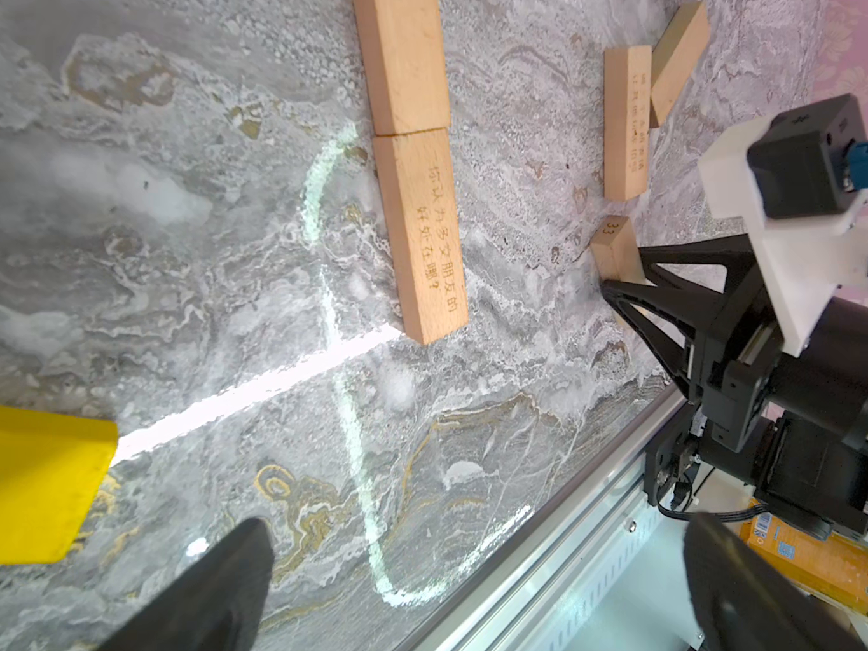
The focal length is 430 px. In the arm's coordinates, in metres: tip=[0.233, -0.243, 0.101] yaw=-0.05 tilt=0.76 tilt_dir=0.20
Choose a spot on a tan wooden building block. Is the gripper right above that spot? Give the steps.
Tan wooden building block: pixel (629, 62)
Going straight down, the gripper lands at: (315, 383)
Gap right in the picture: about 0.173 m
Gap up in the picture: about 0.118 m
Picture right, in the arm's axes = (cos(yaw), sin(yaw)) = (cos(-0.05), sin(-0.05)) = (0.999, -0.050)
Picture up, in the arm's axes = (-sin(yaw), cos(yaw)) = (0.050, 0.999)
Move = gap right * picture right + gap up * picture up = 0.173 * (0.999, -0.050) + 0.118 * (0.050, 0.999) = (0.179, 0.109) m
Goal = tip + move = (0.233, -0.243) + (0.179, 0.109) = (0.412, -0.134) m
Distance to move = sqrt(0.179^2 + 0.109^2) = 0.210 m
Lined up (within 0.02 m)? 0.210 >= 0.02, so no
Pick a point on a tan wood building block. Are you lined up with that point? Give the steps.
Tan wood building block: pixel (413, 157)
Going straight down, the gripper lands at: (315, 383)
Gap right in the picture: about 0.037 m
Gap up in the picture: about 0.075 m
Picture right, in the arm's axes = (cos(yaw), sin(yaw)) = (cos(-0.05), sin(-0.05)) = (0.999, -0.050)
Picture up, in the arm's axes = (-sin(yaw), cos(yaw)) = (0.050, 0.999)
Move = gap right * picture right + gap up * picture up = 0.037 * (0.999, -0.050) + 0.075 * (0.050, 0.999) = (0.041, 0.073) m
Goal = tip + move = (0.233, -0.243) + (0.041, 0.073) = (0.274, -0.170) m
Distance to move = sqrt(0.041^2 + 0.073^2) = 0.084 m
Lined up (within 0.02 m)? 0.084 >= 0.02, so no
